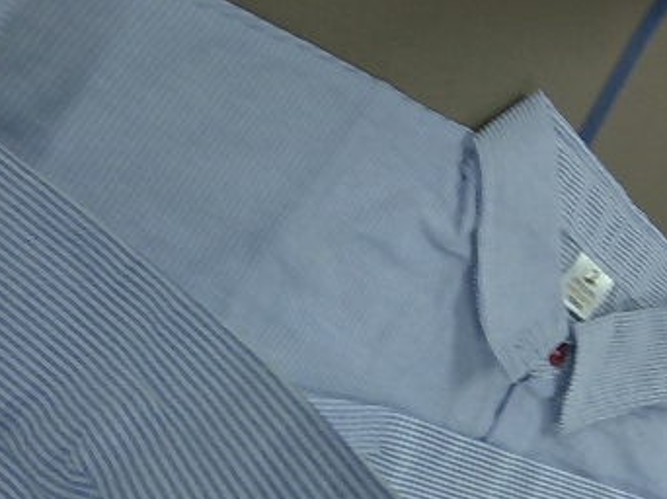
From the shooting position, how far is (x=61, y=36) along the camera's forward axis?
297 mm

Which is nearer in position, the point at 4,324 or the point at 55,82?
the point at 4,324

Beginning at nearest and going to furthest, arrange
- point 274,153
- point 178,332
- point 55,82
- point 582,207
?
1. point 178,332
2. point 55,82
3. point 274,153
4. point 582,207

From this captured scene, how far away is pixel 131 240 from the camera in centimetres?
30.9

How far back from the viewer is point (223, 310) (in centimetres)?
32.6

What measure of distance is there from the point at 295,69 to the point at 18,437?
0.549 feet

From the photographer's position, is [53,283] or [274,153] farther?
[274,153]

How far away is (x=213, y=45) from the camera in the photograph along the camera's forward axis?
0.322 m

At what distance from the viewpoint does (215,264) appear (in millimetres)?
325

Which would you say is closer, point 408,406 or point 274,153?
point 274,153

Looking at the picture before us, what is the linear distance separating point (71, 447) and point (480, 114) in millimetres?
227

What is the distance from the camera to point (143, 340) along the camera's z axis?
22.8cm

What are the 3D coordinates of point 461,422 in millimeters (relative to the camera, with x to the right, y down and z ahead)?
(55, 74, 384)

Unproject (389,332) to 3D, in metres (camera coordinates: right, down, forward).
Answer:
(0.022, 0.033, 0.363)

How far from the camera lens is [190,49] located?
318 millimetres

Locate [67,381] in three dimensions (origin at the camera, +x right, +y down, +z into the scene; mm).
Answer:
(-67, 33, 229)

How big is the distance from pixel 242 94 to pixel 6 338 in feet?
0.429

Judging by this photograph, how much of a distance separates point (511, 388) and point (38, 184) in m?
0.234

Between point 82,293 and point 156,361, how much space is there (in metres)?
0.027

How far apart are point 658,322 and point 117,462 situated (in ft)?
0.973

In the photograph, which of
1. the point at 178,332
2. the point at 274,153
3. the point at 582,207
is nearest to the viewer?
the point at 178,332

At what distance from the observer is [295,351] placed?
34.2cm

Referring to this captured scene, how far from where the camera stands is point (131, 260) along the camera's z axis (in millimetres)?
235
